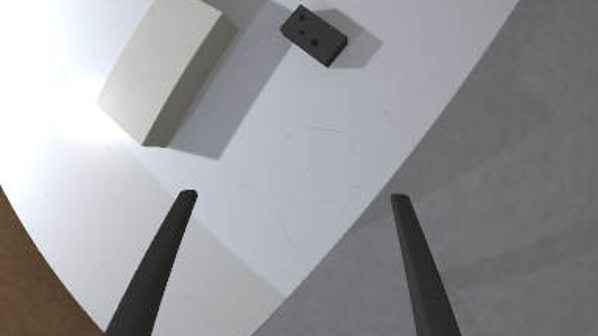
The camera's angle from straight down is 10°.
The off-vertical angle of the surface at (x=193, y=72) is 1°.
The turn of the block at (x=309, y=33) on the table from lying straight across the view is 39°.
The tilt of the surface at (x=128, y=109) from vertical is 90°.
